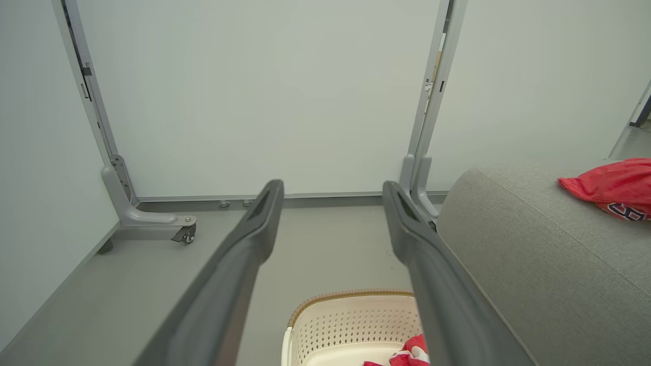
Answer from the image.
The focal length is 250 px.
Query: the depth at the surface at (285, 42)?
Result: 67.3 cm.
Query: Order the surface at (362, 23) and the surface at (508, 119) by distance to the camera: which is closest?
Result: The surface at (362, 23).
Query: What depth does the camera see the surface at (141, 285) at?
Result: 62.6 cm.
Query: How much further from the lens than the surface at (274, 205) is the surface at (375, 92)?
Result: 68.7 cm.
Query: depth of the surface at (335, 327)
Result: 49.6 cm.
